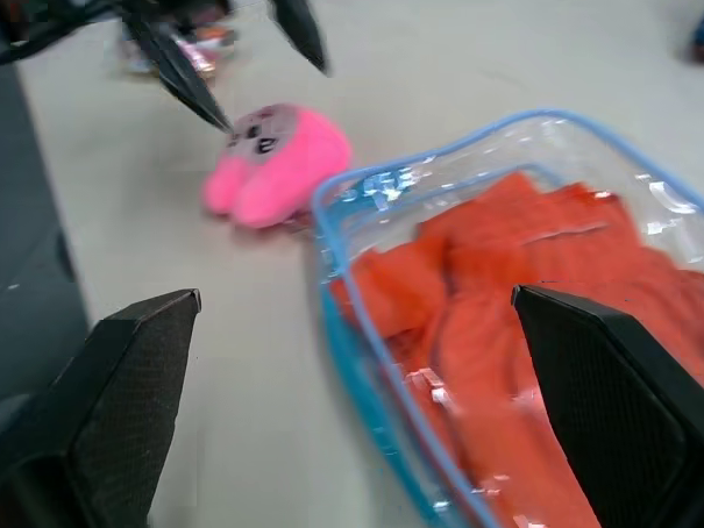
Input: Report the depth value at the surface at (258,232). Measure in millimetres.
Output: 305 mm
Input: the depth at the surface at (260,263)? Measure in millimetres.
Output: 290 mm
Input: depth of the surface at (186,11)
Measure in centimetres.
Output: 21.9 cm
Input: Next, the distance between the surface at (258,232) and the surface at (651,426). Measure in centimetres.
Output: 26.7 cm
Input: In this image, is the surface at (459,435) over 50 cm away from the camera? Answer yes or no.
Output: no
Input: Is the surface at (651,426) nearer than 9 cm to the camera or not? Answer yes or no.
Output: yes
